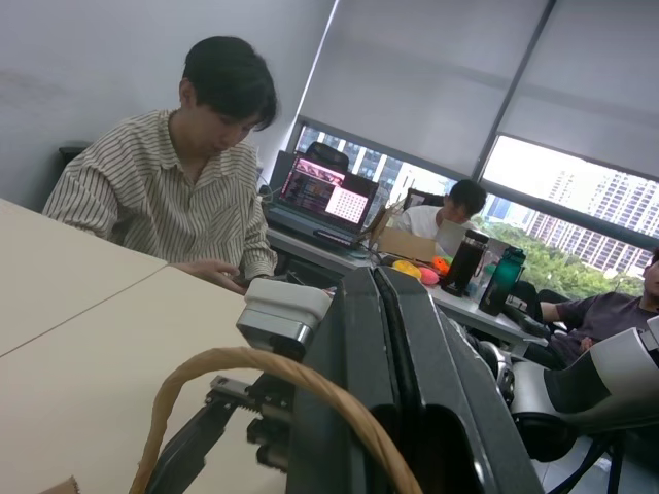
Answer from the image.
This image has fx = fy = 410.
How do point column 595, row 415 and point column 203, row 246 compare, which is closer to the camera? Answer in a sentence.
That would be point column 595, row 415.
i need the depth for point column 290, row 303
Answer in a sentence.
The depth is 176 millimeters.
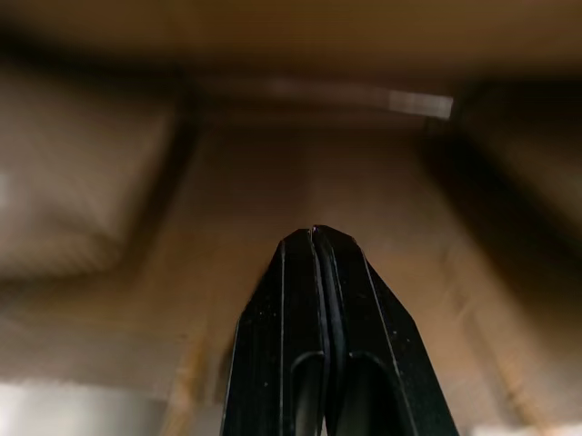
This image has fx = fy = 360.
i need the depth for point column 496, row 266
Answer in a sentence.
The depth is 106 millimeters.
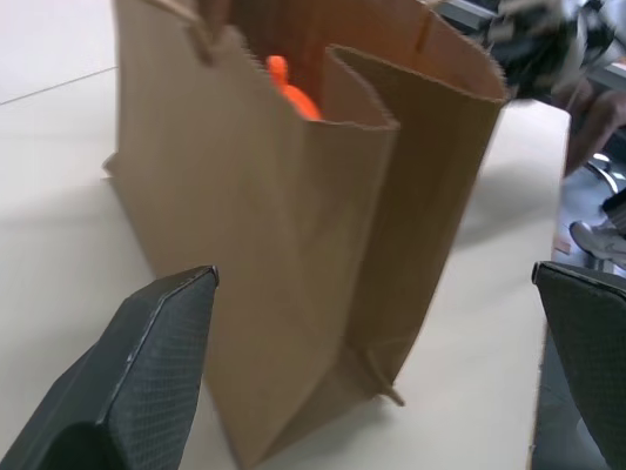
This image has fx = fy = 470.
i need the depth for point column 325, row 361
Answer in a sentence.
The depth is 137 millimeters.
